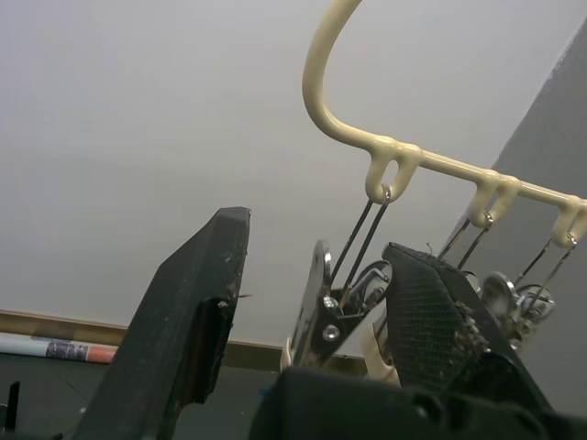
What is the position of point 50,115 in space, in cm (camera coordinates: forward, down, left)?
(60.8, -17.5, 40.9)

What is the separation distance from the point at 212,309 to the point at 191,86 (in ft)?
2.054

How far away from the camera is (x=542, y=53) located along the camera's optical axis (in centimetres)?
69.3

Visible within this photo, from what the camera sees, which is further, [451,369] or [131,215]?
[131,215]

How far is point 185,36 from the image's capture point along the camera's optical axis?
582 millimetres

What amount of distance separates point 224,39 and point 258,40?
0.056m

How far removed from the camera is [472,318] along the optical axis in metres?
0.068

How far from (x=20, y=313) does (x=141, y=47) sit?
1.974ft

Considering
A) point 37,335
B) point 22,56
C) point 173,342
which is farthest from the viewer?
point 37,335

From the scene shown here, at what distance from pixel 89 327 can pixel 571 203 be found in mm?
873

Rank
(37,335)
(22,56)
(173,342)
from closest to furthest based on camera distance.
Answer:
(173,342)
(22,56)
(37,335)

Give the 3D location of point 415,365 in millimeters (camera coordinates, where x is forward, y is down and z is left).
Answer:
(76, 31, -26)

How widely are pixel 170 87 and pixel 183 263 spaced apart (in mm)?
620

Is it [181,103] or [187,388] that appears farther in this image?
[181,103]

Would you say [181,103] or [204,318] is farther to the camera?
[181,103]

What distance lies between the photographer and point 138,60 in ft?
1.937

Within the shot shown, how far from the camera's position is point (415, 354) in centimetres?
7.7

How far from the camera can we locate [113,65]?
23.16 inches

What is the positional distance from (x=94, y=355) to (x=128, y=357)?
848mm

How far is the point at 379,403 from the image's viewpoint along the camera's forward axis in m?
0.043

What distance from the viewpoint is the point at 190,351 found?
66 millimetres

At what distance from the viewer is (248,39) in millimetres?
598

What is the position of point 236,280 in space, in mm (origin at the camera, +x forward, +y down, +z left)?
(70, 12, 11)
